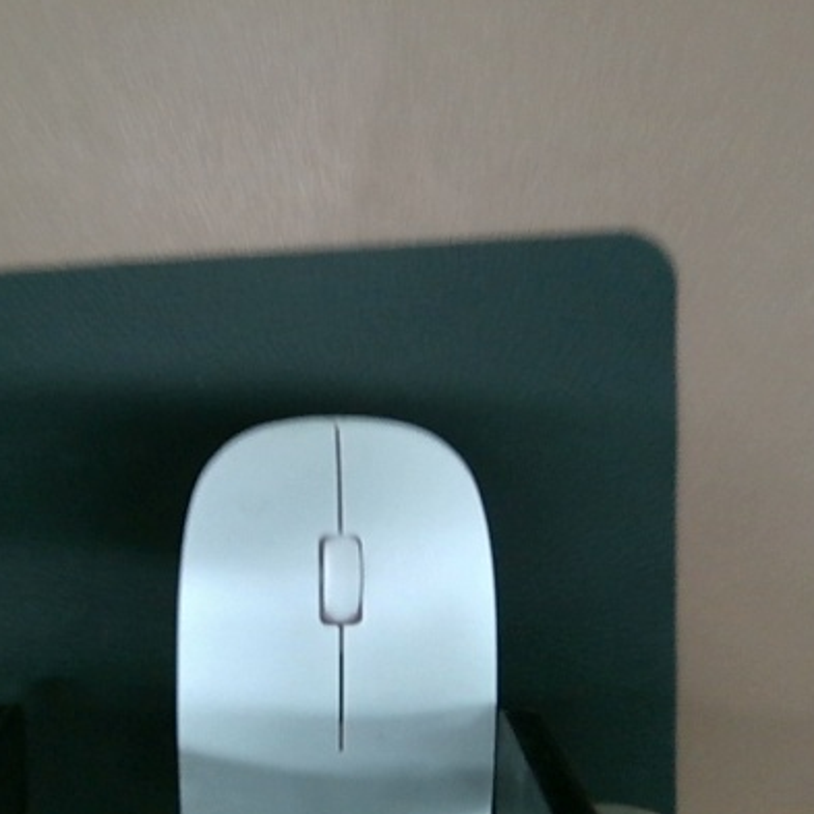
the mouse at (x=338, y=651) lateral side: right
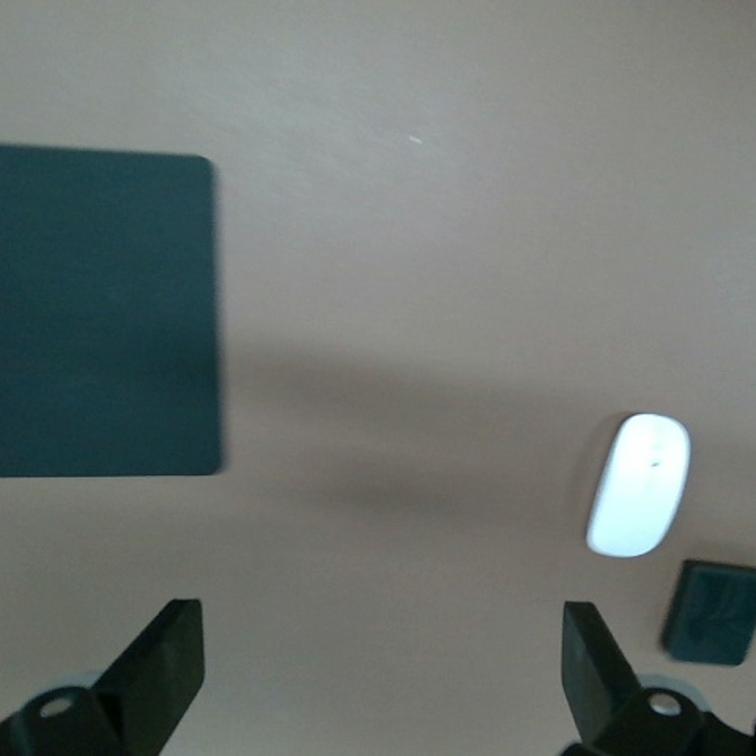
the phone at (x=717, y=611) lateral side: right
